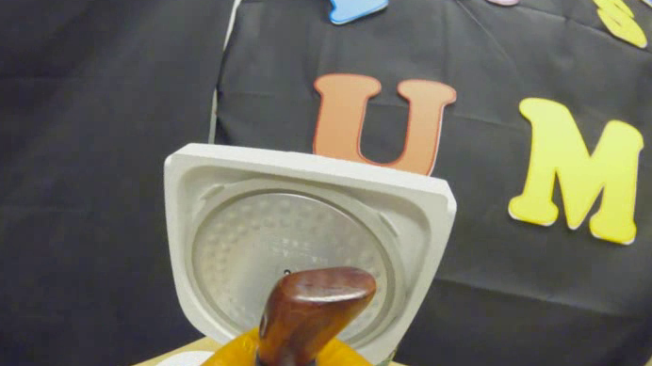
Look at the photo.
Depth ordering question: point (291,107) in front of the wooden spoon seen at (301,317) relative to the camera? No.
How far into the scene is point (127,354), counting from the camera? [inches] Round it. 26 inches.
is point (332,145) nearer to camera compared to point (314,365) No.
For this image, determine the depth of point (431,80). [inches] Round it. 24 inches.
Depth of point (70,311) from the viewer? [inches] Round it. 21 inches.
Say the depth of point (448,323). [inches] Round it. 22 inches.
